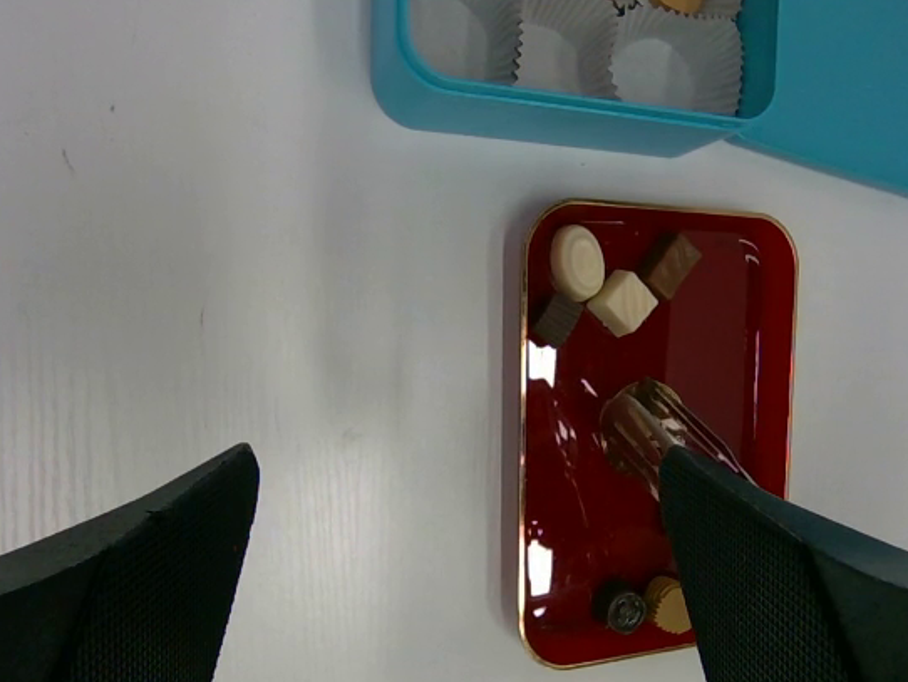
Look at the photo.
Depth estimate for the red tray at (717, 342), please. Answer in a sentence. Answer: The red tray is at a depth of 374 mm.
Depth estimate for the lid, please. Answer in a sentence. Answer: The lid is at a depth of 397 mm.
Where is the lid left-right relative to the gripper fingers, and how far? Answer in a sentence. Answer: The TCP must translate sideways to align with the lid, by 254 mm right.
Would the gripper have to move left or right to meet the red tray? Answer in a sentence. Answer: To bring the tool in line with the red tray, nudge it right.
